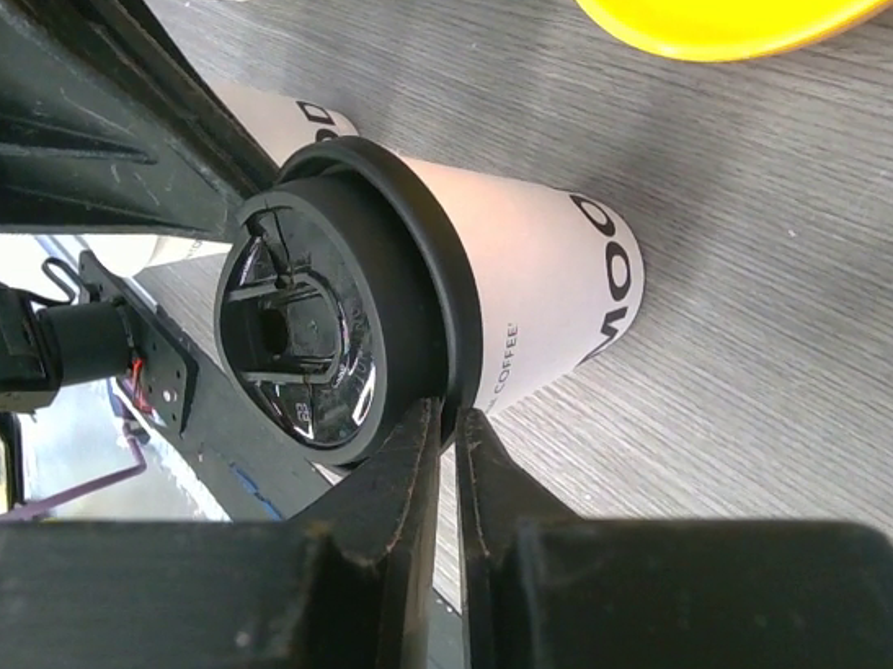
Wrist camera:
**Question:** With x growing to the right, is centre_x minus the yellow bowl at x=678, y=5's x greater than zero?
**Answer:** No.

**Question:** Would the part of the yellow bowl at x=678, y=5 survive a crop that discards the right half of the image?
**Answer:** No.

